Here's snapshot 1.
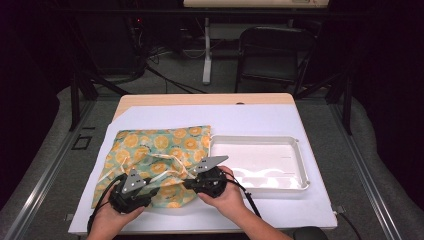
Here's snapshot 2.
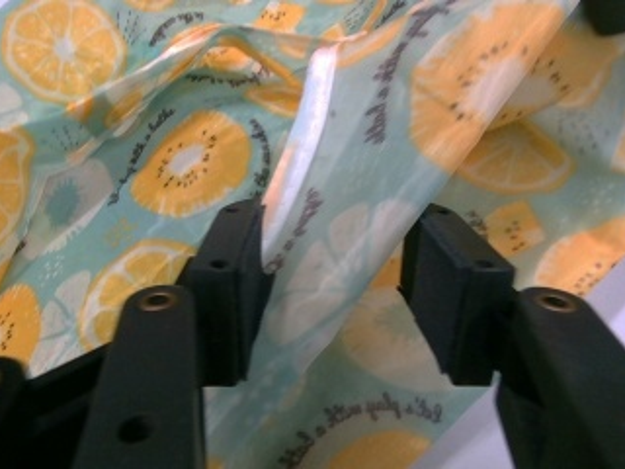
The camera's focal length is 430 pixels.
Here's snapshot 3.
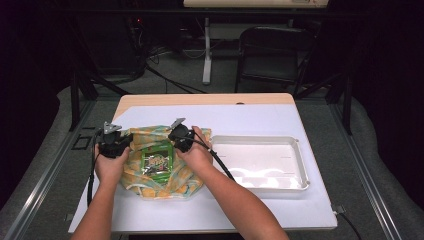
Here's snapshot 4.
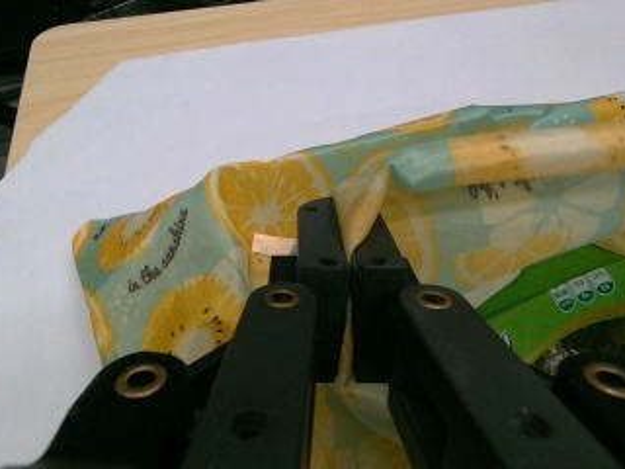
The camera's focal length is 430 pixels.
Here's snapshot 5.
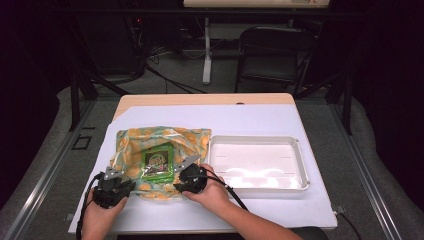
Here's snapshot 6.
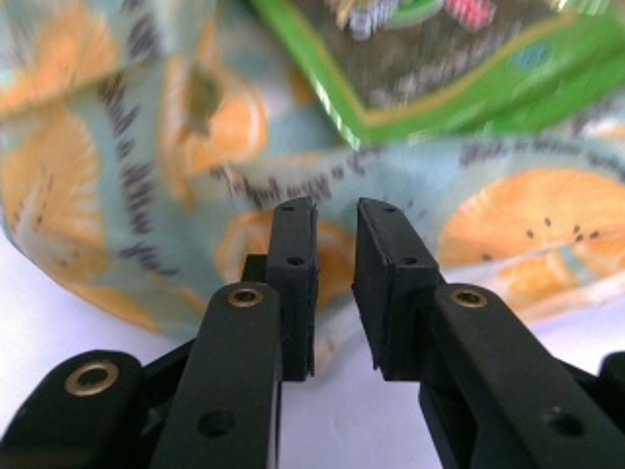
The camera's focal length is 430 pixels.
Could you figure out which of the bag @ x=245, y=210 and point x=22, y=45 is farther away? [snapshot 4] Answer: point x=22, y=45
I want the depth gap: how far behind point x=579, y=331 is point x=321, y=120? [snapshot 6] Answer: 2.3 cm
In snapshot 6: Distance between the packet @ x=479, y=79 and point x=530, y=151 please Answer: 4.1 cm
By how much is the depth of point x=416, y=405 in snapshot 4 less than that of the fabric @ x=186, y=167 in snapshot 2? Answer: 8.9 cm
